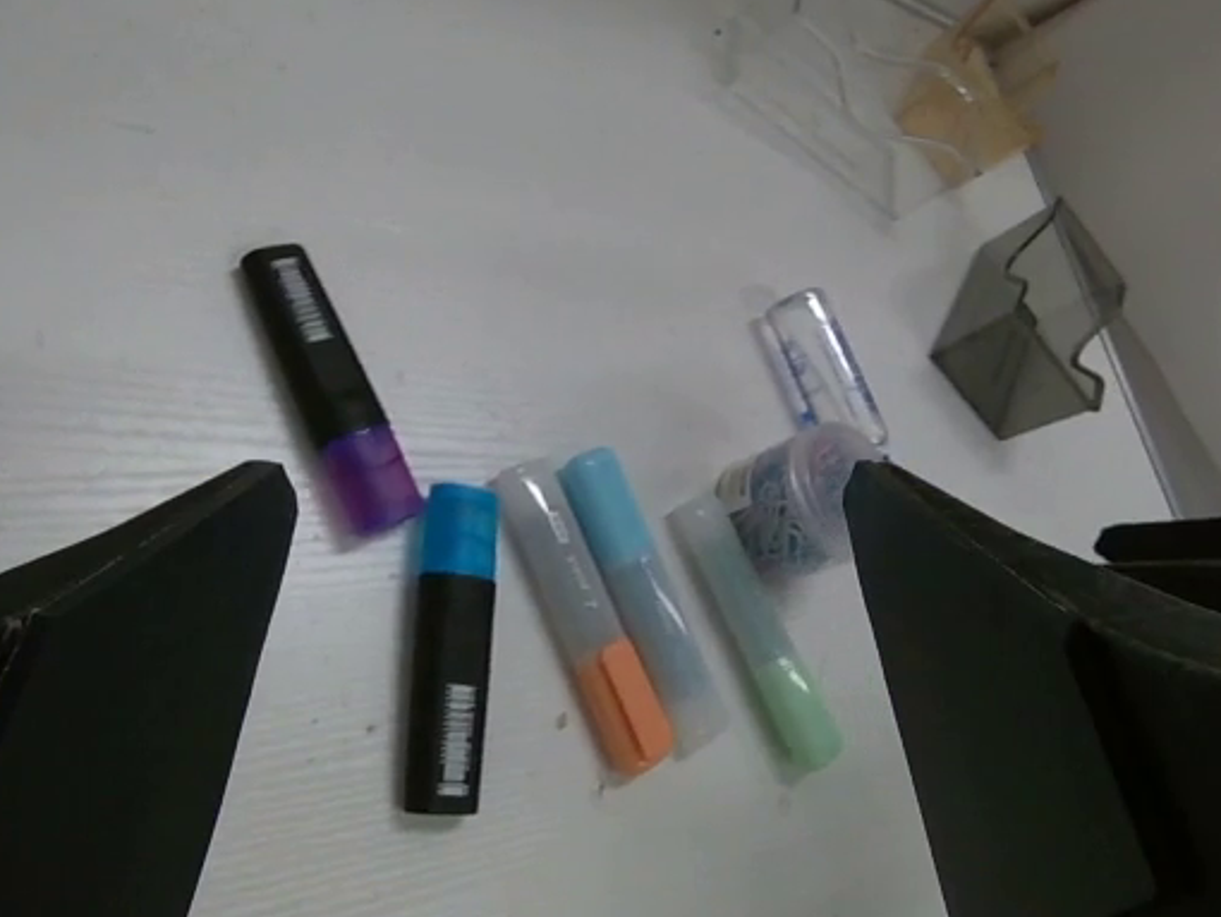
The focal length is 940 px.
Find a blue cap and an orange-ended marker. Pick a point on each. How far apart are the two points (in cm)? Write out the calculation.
Blue cap: pixel (460, 525), depth ~ 31.7 cm
Orange-ended marker: pixel (614, 685), depth ~ 32.9 cm
Difference across the image ~ 7.8 cm
Depth difference = 32.9 - 31.7 = 1.2 cm
Distance = sqrt(difference across the image**2 + depth difference**2) = sqrt(7.8**2 + 1.2**2) = 7.9 cm
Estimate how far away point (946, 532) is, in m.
0.110
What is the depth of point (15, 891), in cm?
8.2
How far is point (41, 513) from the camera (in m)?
0.258
